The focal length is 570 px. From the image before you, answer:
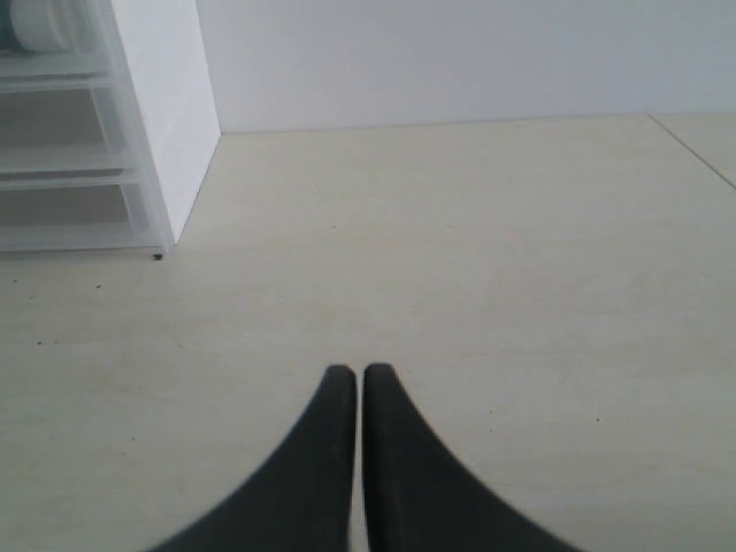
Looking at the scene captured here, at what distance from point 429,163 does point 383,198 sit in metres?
0.086

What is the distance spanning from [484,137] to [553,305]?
11.53 inches

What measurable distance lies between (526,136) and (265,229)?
0.327m

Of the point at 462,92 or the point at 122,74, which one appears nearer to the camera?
the point at 122,74

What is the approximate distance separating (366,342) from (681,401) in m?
0.193

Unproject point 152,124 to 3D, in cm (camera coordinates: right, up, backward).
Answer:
(-16.3, 9.7, -43.6)

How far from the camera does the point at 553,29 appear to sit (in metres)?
0.613

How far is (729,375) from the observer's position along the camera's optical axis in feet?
1.153

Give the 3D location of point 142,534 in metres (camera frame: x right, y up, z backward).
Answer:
(-0.109, -0.138, -0.279)

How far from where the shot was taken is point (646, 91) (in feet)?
2.162

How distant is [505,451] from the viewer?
1.021 feet

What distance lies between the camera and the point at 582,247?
465mm

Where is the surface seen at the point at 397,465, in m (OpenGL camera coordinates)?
(0.004, -0.029, -0.079)

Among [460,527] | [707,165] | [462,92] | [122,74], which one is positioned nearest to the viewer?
[460,527]

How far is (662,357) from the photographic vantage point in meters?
0.365

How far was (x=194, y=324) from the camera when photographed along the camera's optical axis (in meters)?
0.402

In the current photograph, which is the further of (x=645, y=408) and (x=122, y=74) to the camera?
(x=122, y=74)

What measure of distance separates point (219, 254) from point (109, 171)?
10.4 centimetres

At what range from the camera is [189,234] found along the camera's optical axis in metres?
0.500

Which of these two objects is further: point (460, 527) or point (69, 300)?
point (69, 300)

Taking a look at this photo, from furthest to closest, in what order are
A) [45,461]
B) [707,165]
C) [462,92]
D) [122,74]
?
[462,92] > [707,165] > [122,74] > [45,461]

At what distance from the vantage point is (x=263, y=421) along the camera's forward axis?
33.2 centimetres

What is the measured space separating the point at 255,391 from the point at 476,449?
136 millimetres
